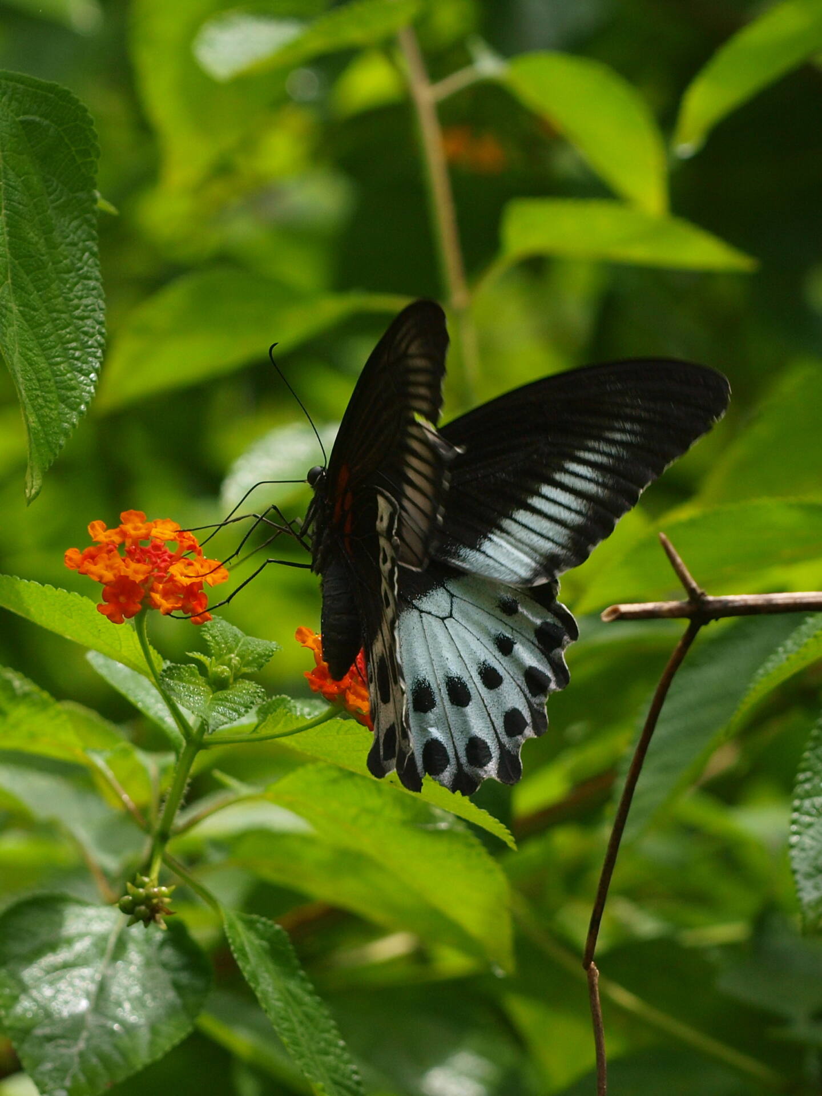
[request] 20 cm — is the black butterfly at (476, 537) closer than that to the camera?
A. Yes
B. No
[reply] B
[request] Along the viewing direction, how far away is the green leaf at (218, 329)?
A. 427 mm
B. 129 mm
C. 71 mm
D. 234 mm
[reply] A
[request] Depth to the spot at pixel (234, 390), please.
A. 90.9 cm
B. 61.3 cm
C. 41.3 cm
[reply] B
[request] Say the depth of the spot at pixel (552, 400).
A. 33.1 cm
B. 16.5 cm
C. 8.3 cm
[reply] A
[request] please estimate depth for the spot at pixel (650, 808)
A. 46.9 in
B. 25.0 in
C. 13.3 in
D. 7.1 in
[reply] C
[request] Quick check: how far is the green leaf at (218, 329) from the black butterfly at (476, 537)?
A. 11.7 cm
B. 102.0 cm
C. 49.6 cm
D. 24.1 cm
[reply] A
